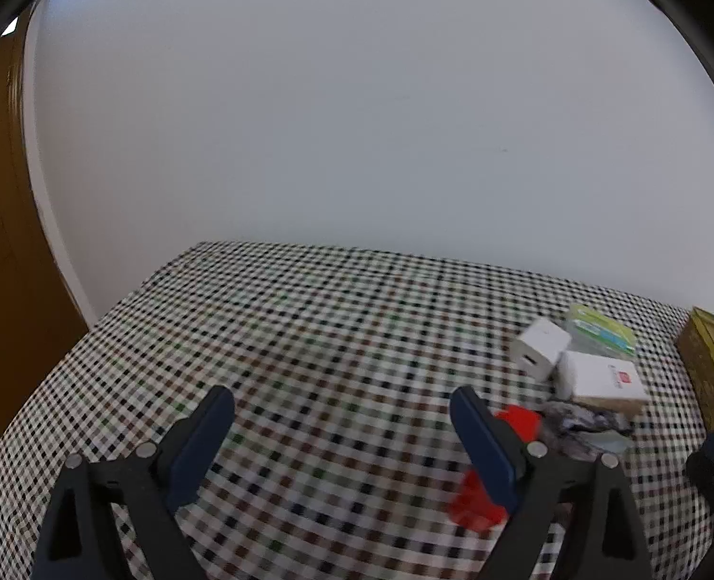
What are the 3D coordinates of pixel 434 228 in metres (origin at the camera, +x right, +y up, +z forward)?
(0.093, 0.074, 0.338)

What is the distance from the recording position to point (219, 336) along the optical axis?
0.822 feet

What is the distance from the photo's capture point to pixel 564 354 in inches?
6.70

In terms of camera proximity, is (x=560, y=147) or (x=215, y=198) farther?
(x=215, y=198)

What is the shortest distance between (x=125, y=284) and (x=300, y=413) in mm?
795

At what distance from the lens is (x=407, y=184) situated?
0.322 meters

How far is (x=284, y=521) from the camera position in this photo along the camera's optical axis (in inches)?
4.76

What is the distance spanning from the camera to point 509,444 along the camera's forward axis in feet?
0.223

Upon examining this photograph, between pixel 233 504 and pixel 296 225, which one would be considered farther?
pixel 296 225

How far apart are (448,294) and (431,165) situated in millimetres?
146

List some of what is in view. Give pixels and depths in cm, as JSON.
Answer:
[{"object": "red brick", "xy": [478, 503], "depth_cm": 10.1}, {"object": "small white cube", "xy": [542, 348], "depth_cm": 17.8}]

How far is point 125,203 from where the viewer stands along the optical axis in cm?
50.0

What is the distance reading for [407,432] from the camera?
0.556ft

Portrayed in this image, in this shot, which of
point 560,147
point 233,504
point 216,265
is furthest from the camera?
point 216,265

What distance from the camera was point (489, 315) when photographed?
25.7cm

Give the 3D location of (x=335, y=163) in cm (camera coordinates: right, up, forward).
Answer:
(-2.5, 15.6, 33.5)

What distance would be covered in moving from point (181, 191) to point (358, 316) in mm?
408

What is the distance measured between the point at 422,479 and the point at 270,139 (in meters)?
0.401
